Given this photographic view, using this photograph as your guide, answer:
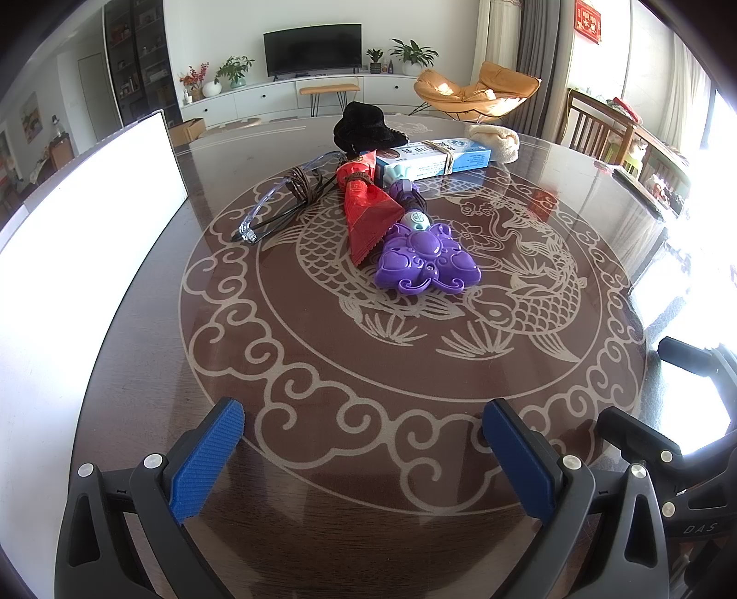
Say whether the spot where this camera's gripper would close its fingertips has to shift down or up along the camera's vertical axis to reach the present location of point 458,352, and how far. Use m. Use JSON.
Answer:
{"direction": "up", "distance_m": 0.019}

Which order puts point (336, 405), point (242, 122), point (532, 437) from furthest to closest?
point (242, 122) > point (336, 405) > point (532, 437)

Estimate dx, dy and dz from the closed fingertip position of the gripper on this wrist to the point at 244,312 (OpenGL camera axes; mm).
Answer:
(-63, 39, -13)

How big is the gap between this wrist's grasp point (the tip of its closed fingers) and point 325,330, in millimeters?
35

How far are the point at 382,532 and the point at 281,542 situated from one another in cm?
3.8

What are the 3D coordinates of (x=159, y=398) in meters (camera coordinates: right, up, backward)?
(-0.102, -0.039, -0.112)

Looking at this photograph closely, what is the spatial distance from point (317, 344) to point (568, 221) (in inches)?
10.13

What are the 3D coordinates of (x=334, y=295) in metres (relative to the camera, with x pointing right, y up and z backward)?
(-0.014, 0.013, -0.150)

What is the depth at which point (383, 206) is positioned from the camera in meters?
0.149

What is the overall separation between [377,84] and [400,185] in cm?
259.3

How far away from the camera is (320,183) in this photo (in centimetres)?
22.3

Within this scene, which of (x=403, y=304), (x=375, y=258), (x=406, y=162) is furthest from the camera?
(x=406, y=162)

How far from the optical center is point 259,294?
0.151 metres

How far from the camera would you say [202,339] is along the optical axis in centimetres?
13.3

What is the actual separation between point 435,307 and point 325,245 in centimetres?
7.9

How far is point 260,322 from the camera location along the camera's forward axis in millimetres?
139

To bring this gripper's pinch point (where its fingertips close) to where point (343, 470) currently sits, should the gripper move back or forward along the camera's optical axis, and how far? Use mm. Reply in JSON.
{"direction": "back", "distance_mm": 32}

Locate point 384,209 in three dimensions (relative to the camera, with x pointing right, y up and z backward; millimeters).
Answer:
(13, 61, -149)

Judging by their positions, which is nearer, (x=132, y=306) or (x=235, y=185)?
(x=132, y=306)

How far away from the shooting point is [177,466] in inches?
2.38

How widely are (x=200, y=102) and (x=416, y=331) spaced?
10.141 feet

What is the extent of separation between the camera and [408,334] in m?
0.135

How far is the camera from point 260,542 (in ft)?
0.260

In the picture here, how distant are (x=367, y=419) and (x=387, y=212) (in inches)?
4.22

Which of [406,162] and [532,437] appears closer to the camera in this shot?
[532,437]

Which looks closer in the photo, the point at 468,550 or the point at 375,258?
the point at 468,550

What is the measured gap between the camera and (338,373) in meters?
0.124
